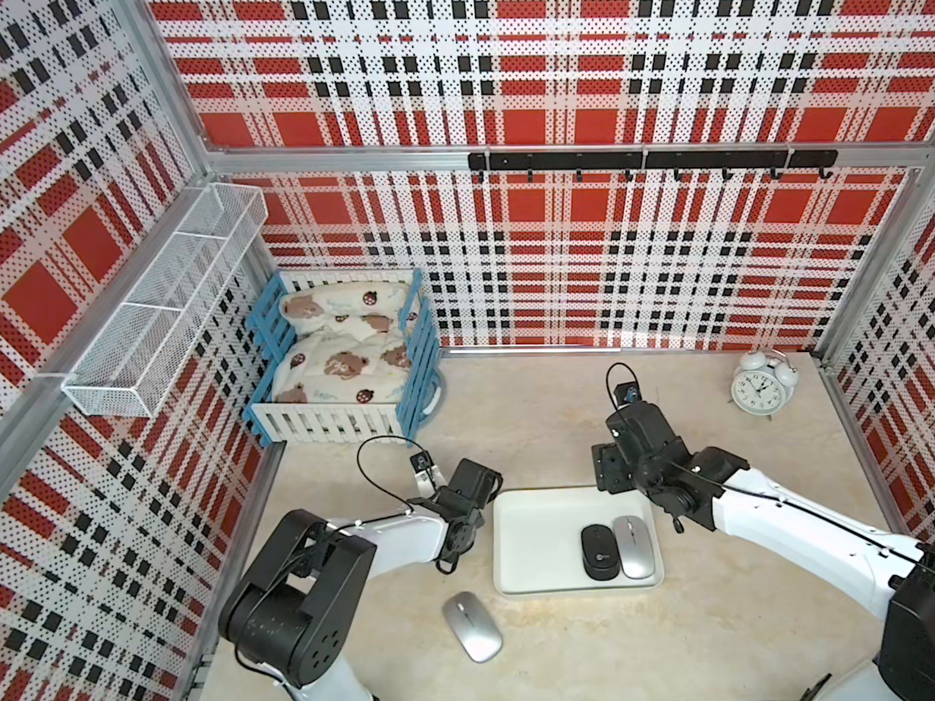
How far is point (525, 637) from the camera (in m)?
0.85
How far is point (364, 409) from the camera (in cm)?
101.4
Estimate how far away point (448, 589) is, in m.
0.90
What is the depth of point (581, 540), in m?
0.93
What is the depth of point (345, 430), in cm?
105.3
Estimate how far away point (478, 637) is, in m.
0.86
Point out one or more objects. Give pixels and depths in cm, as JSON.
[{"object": "bear print pillow", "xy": [376, 307], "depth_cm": 109.4}, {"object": "blue white toy crib", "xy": [335, 355], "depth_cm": 110.4}, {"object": "bear print blanket", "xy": [315, 366], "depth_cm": 108.8}, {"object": "white twin-bell alarm clock", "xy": [763, 385], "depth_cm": 106.5}]
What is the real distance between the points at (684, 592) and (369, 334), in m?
0.78
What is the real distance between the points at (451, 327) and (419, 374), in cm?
19.9
